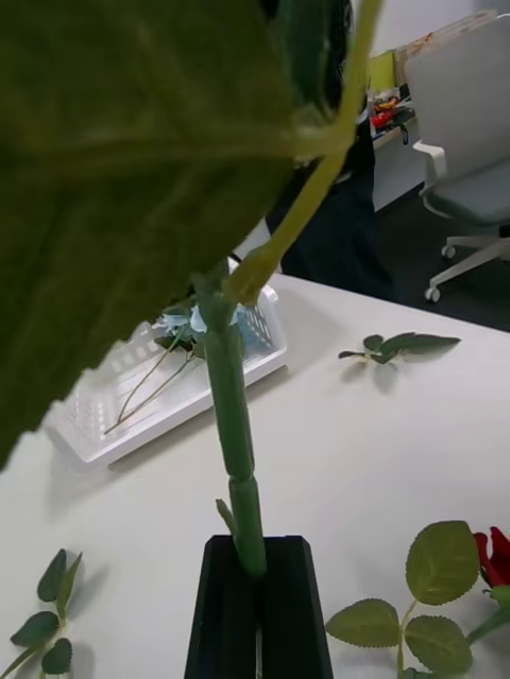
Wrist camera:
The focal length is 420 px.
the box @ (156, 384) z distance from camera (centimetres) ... 72.3
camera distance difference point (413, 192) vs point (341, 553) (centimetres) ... 255.9
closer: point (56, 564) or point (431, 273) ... point (56, 564)
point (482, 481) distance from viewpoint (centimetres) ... 38.0
